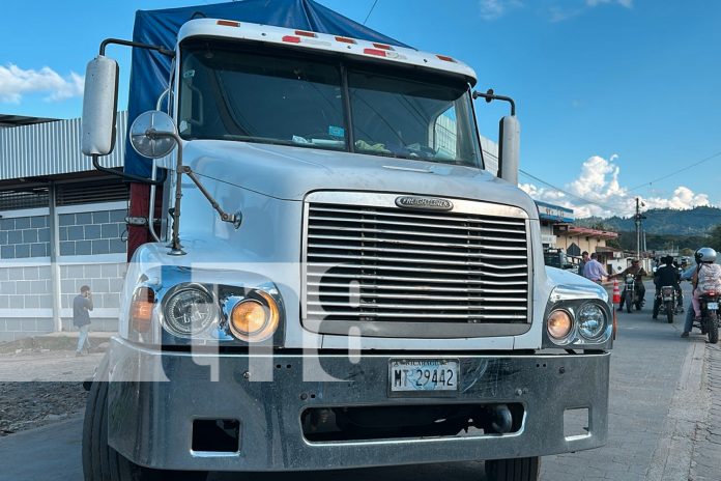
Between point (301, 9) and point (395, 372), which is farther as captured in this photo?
point (301, 9)

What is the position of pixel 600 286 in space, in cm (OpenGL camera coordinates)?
(139, -27, -400)

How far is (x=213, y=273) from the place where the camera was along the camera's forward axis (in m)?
3.17

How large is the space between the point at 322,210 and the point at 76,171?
13710 mm

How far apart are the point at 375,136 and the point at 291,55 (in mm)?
843

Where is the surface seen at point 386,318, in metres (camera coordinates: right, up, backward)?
(0.13, -0.38, -3.33)

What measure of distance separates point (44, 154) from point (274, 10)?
11925 mm

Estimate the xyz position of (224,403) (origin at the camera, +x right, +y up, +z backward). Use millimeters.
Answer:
(-591, -707, -2988)

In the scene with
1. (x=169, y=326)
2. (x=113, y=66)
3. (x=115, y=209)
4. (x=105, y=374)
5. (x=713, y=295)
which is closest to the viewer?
(x=169, y=326)

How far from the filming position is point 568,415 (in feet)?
12.4

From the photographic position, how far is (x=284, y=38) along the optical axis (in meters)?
4.78

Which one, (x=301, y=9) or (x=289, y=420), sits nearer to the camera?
(x=289, y=420)

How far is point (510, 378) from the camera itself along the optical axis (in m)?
3.45

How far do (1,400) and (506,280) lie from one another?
6934mm

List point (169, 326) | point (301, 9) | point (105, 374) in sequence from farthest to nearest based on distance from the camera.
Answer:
point (301, 9)
point (105, 374)
point (169, 326)

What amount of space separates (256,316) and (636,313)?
17365 millimetres

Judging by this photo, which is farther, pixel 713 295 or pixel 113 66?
pixel 713 295

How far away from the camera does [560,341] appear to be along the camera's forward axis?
3.68m

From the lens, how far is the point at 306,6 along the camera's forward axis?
6258 mm

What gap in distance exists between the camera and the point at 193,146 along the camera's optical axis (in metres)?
4.33

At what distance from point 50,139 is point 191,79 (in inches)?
502

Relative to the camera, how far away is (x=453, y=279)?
3.50m

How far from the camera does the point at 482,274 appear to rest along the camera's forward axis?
11.6 ft
